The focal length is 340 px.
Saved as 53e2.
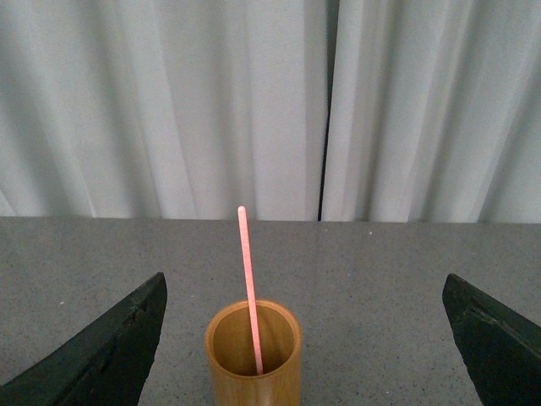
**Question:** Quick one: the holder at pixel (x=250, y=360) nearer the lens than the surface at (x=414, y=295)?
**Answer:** Yes

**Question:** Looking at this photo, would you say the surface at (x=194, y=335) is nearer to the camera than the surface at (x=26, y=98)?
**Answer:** Yes

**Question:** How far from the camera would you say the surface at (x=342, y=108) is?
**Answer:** Around 56.0 cm

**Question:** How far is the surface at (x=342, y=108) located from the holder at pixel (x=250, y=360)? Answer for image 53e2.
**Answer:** Around 41.3 cm

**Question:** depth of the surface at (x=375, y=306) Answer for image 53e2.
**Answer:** Around 47.5 cm

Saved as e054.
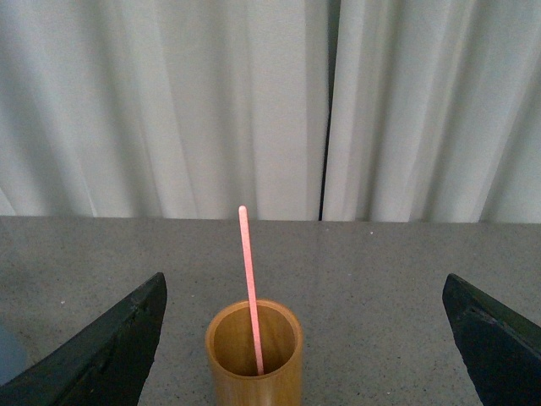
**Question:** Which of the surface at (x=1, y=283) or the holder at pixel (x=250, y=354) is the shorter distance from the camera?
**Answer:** The holder at pixel (x=250, y=354)

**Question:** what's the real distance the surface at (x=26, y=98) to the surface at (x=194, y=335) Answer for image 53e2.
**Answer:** Around 53.8 cm

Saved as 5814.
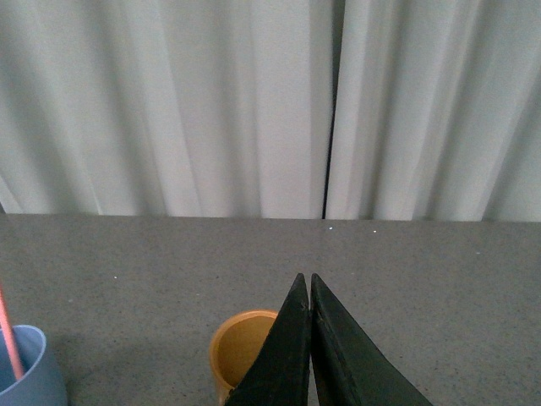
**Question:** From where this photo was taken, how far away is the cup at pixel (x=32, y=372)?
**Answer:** Around 27.8 cm

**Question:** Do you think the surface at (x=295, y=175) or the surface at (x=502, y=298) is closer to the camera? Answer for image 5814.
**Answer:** The surface at (x=502, y=298)

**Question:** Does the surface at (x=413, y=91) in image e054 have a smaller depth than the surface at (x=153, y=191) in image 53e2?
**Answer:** Yes

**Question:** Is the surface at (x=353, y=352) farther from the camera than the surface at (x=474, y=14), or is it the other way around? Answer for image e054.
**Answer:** The surface at (x=474, y=14)

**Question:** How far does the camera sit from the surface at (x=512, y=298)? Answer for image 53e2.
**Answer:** Around 48.8 cm

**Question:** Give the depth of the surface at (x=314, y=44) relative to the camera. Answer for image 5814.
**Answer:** Around 50.2 cm

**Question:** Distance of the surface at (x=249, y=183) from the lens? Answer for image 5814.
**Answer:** Around 68.0 cm

